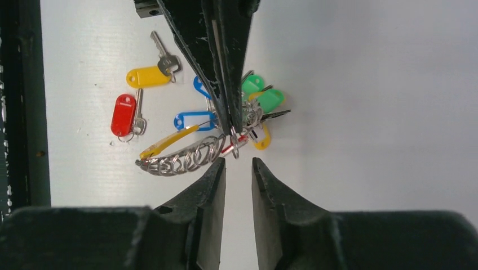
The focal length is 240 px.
The blue tag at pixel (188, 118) is the target; the vertical direction the yellow-tagged key at pixel (145, 77) needs to travel in the image is down.
The correct sideways move for the gripper to avoid the yellow-tagged key at pixel (145, 77) is to the right.
For the red-tagged key at pixel (125, 106) to end up where the yellow-tagged key at pixel (145, 77) is, the camera-frame move is 2.3 centimeters right, 3.3 centimeters up and 0.1 centimeters back.
